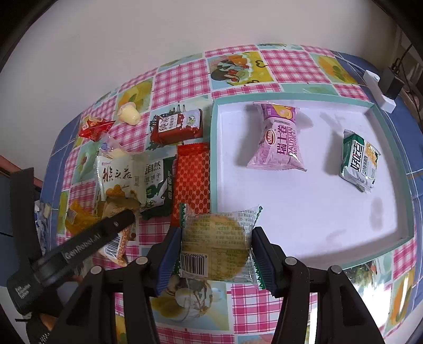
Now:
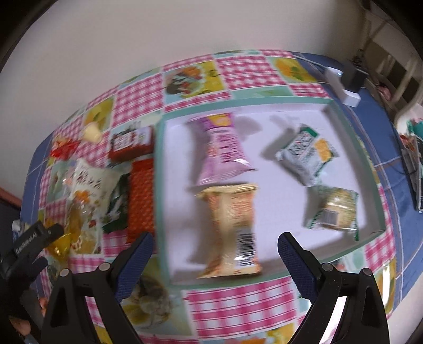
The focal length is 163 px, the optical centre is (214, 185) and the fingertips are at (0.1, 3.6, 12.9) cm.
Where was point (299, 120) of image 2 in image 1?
[345, 120]
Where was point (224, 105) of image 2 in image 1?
[277, 96]
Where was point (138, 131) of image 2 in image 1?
[185, 114]
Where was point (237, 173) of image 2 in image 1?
[286, 168]
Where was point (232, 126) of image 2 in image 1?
[292, 119]
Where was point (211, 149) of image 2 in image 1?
[270, 136]
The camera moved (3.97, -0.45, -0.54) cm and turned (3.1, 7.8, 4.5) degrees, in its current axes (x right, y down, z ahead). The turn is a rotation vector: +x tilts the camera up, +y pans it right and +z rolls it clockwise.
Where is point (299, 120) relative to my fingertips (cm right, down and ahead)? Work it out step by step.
Match in image 1: (345, 120)
Lens distortion: too large to triangulate
Depth ≈ 22.0 cm
Right of the camera ≈ 13.6 cm
Down from the camera ≈ -10.5 cm
From the fingertips = (right, down, depth) − fingertips = (13.6, -10.5, 22.0) − (0.1, 3.6, 12.9) = (13.5, -14.1, 9.1) cm
Would the fingertips close on that exact spot? no
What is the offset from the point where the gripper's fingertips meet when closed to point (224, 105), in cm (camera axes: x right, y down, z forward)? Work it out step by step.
Match in image 1: (277, 96)
Lens distortion: too large to triangulate
Depth ≈ 21.7 cm
Right of the camera ≈ 1.5 cm
Down from the camera ≈ -11.7 cm
From the fingertips = (right, down, depth) − fingertips = (1.5, -11.7, 21.7) − (0.1, 3.6, 12.9) = (1.4, -15.3, 8.8) cm
Would the fingertips close on that exact spot? no
